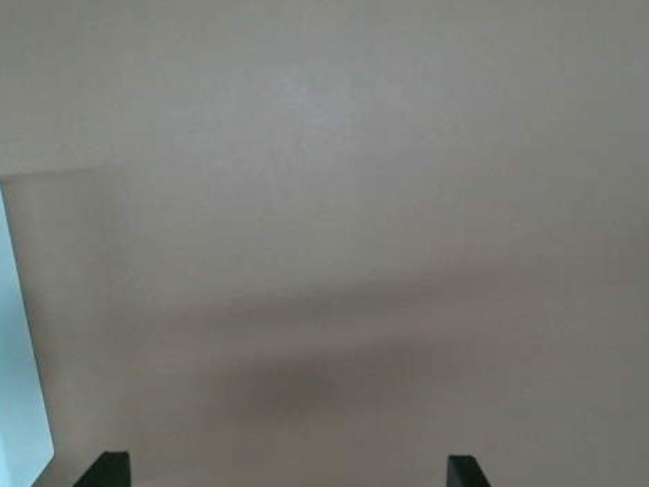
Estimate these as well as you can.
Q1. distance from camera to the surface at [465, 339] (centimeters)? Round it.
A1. That's 56 centimeters.

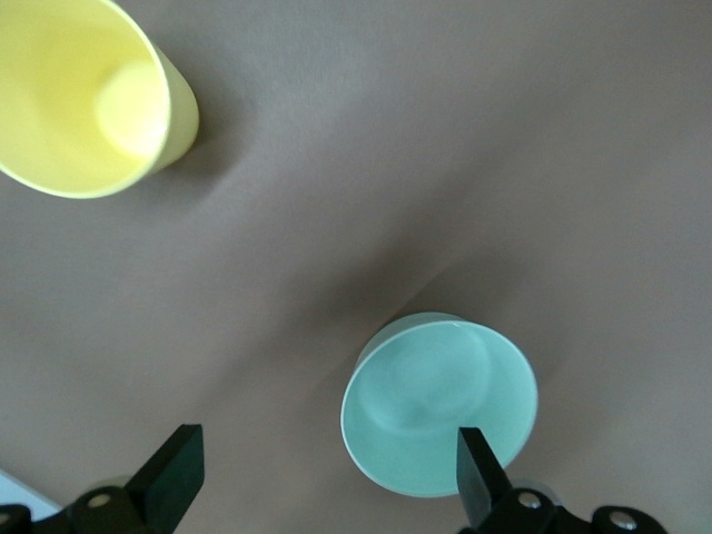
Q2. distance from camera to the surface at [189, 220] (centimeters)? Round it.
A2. That's 25 centimeters.

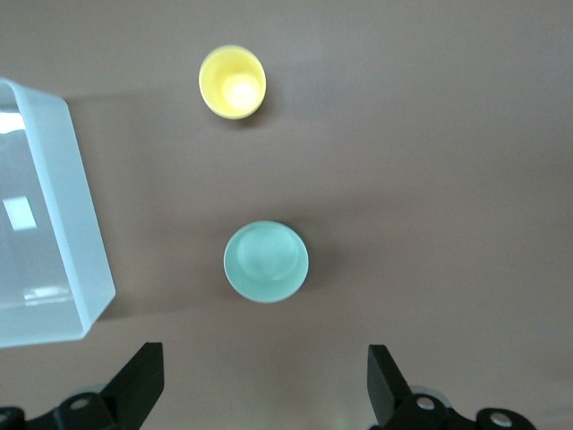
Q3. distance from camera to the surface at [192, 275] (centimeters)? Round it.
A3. That's 54 centimeters.

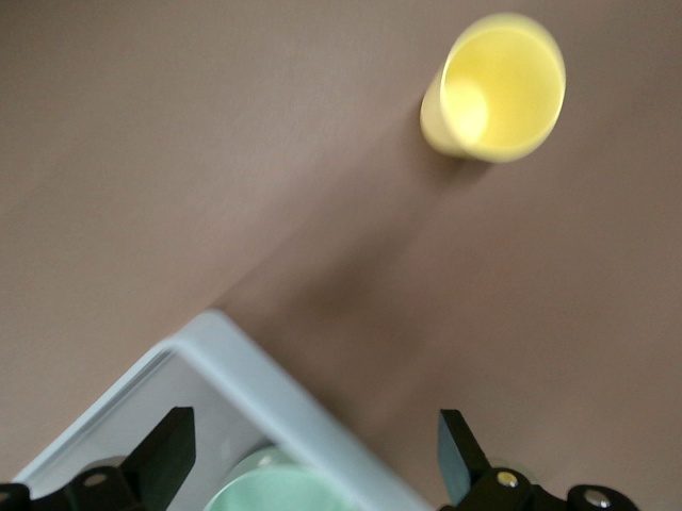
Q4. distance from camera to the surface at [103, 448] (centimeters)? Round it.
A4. That's 33 centimeters.

